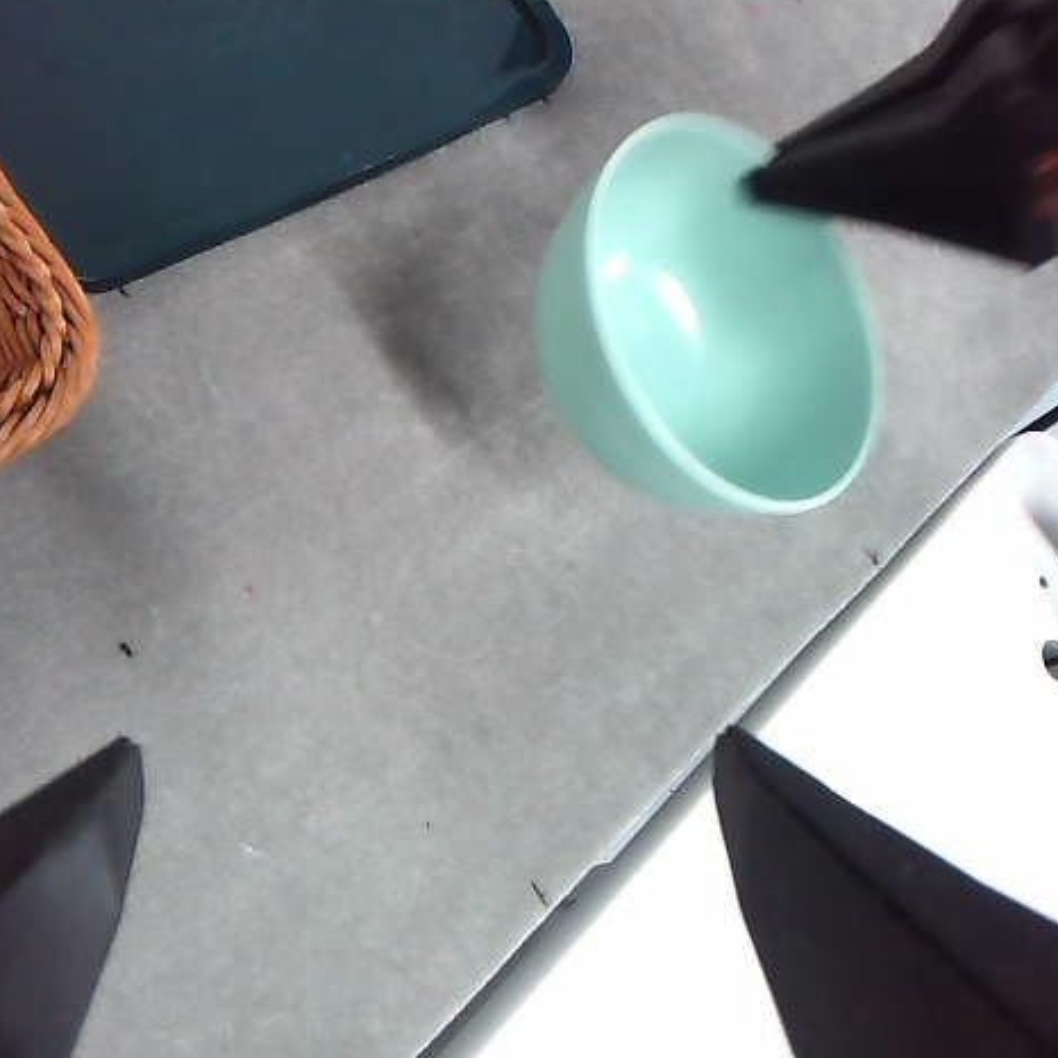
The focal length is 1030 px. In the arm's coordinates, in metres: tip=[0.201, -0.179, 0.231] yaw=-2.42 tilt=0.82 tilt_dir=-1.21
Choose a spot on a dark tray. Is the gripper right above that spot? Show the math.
Dark tray: pixel (166, 110)
Where the gripper would land: (185, 875)
Gap right in the image ≈ -0.034 m
Gap up in the image ≈ 0.259 m
Image right, in the arm's axes = (cos(yaw), sin(yaw)) = (cos(-2.42), sin(-2.42)) = (-0.751, -0.661)
Image up, in the arm's axes = (-sin(yaw), cos(yaw)) = (0.661, -0.751)
Move = gap right × image right + gap up × image up = -0.034 × (-0.751, -0.661) + 0.259 × (0.661, -0.751) = (0.197, -0.172) m
New position = tip + move = (0.201, -0.179) + (0.197, -0.172) = (0.398, -0.351) m
Length of the move = √(0.197² + (-0.172)²) = 0.262 m
Lined up (within 0.02 m)? 0.262 ≥ 0.02, so no
